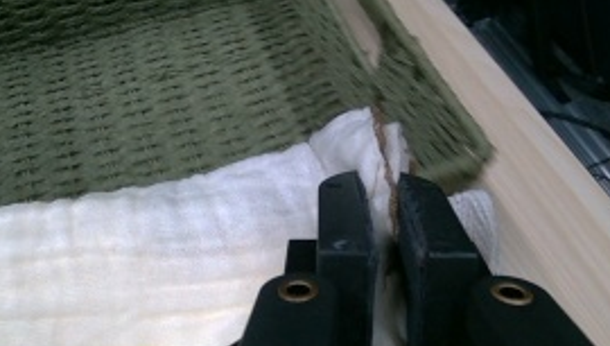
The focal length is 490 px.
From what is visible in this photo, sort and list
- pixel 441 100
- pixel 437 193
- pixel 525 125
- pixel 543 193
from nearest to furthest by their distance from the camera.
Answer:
pixel 437 193
pixel 441 100
pixel 543 193
pixel 525 125

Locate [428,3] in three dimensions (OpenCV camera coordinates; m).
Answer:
(0.108, -0.148, 0.423)

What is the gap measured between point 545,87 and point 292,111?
112.8 centimetres

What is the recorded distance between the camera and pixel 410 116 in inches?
9.91

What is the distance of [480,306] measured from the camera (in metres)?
0.065

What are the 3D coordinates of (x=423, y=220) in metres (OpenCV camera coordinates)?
(0.020, 0.008, 0.083)

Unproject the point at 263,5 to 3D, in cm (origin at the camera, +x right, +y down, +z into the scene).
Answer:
(-3.4, -13.9, 41.1)

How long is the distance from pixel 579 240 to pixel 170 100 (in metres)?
0.292

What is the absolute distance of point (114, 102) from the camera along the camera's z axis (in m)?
0.355

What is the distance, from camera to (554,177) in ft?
1.084

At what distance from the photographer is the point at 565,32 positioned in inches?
48.69

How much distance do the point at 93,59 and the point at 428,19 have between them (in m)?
0.270

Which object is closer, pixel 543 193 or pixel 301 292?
pixel 301 292

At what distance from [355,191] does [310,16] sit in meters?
0.294

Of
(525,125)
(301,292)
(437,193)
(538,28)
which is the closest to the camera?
(301,292)

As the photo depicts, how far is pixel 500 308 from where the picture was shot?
0.211 feet

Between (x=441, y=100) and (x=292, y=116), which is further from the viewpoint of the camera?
(x=292, y=116)

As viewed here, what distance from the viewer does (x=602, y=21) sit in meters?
1.135

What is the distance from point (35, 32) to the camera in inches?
14.65

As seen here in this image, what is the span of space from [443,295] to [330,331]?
0.021 m

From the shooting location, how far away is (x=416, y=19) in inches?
16.23

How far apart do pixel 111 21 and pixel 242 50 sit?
104 millimetres

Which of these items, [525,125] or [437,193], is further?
[525,125]
